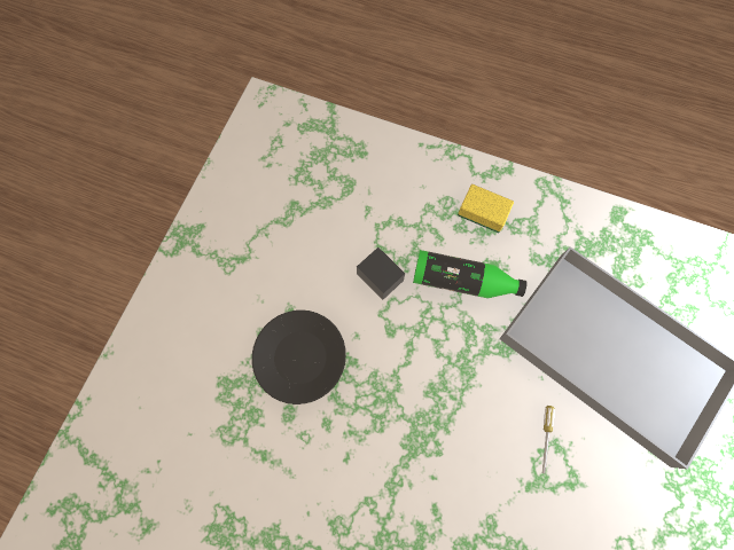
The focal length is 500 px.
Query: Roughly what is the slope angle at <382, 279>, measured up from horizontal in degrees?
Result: 0
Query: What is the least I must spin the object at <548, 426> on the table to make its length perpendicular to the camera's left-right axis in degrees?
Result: 13
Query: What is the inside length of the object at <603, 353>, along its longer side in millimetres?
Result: 337
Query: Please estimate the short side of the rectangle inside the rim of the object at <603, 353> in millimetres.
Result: 198
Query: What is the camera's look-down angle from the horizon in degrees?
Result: 72
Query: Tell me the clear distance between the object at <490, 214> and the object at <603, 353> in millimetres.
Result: 117
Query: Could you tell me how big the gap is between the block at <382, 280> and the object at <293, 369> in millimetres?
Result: 98
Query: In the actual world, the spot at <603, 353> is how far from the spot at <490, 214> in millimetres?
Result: 319
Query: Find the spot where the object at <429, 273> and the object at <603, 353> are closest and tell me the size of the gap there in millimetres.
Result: 13
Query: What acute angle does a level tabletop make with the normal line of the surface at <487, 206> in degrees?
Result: 90
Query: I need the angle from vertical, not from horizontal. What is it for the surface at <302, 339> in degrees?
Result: 90
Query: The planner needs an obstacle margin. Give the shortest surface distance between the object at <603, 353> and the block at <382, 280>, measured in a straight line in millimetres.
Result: 202
